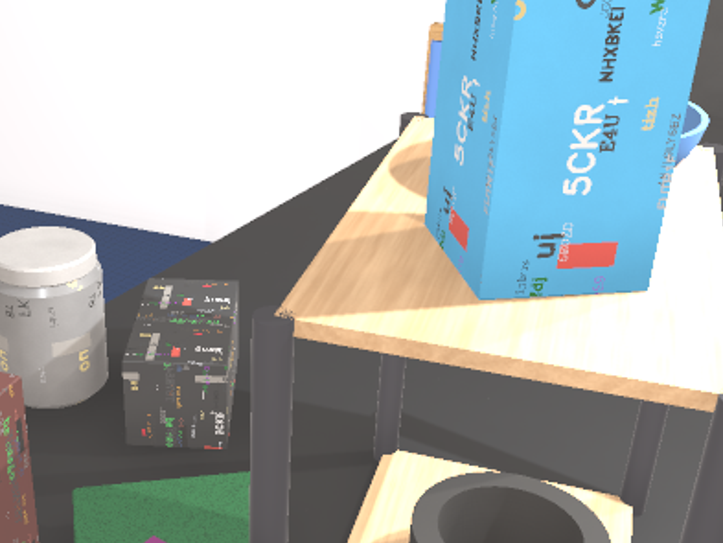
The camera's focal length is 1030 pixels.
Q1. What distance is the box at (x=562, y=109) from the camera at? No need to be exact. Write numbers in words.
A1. Three hundred sixty-nine millimetres.

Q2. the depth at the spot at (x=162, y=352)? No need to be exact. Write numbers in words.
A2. Six hundred seventy-seven millimetres.

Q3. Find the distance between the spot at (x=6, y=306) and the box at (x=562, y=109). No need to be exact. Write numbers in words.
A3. Four hundred fifty-three millimetres.

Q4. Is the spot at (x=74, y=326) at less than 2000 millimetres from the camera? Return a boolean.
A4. True

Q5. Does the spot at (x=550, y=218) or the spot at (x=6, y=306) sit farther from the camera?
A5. The spot at (x=6, y=306).

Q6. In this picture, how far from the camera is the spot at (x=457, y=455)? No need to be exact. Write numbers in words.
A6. Seven hundred twelve millimetres.

